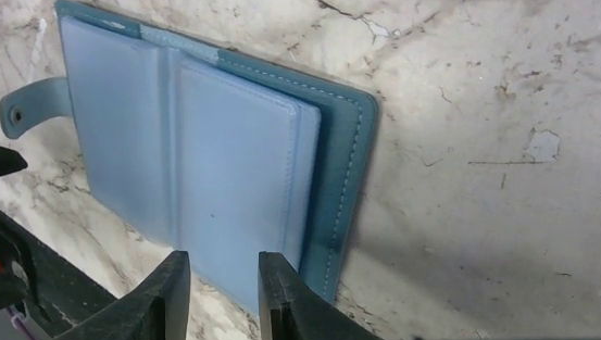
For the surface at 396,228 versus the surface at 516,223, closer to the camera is the surface at 516,223.
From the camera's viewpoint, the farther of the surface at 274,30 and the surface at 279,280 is the surface at 274,30.
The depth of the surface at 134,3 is 0.183 meters.
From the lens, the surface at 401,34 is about 0.125 meters away.
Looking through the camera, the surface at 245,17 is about 0.153 meters away.
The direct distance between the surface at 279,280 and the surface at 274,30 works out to 0.077 meters.
